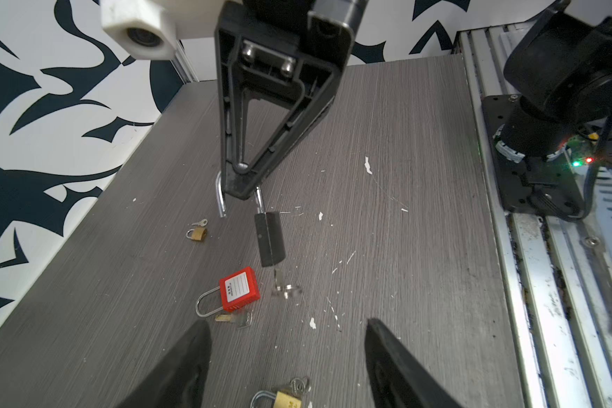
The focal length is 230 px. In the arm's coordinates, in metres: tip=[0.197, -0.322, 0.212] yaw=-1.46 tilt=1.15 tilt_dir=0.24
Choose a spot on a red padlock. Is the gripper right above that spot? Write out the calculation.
Red padlock: at (238, 287)
Where the gripper would land: (337, 371)
Error right in the picture ≈ -0.111 m
Error up in the picture ≈ 0.087 m
Picture right, in the arm's axes = (cos(yaw), sin(yaw)) = (cos(-1.46), sin(-1.46)) = (0.111, -0.994)
Picture up, in the arm's axes = (-sin(yaw), cos(yaw)) = (0.994, 0.111)
Move = error right × picture right + error up × picture up = -0.111 × (0.111, -0.994) + 0.087 × (0.994, 0.111) = (0.074, 0.120) m
New position = tip + move = (0.197, -0.322) + (0.074, 0.120) = (0.271, -0.202) m
Length of the move = √(0.074² + 0.120²) = 0.141 m
Lined up (within 0.02 m)? 0.141 ≥ 0.02, so no
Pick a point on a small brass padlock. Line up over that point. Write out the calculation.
Small brass padlock: at (196, 233)
Where the gripper would land: (337, 371)
Error right in the picture ≈ -0.200 m
Error up in the picture ≈ 0.180 m
Picture right, in the arm's axes = (cos(yaw), sin(yaw)) = (cos(-1.46), sin(-1.46)) = (0.111, -0.994)
Picture up, in the arm's axes = (-sin(yaw), cos(yaw)) = (0.994, 0.111)
Move = error right × picture right + error up × picture up = -0.200 × (0.111, -0.994) + 0.180 × (0.994, 0.111) = (0.157, 0.219) m
New position = tip + move = (0.197, -0.322) + (0.157, 0.219) = (0.354, -0.103) m
Length of the move = √(0.157² + 0.219²) = 0.269 m
Lined up before moving (within 0.02 m)? 0.269 ≥ 0.02, so no
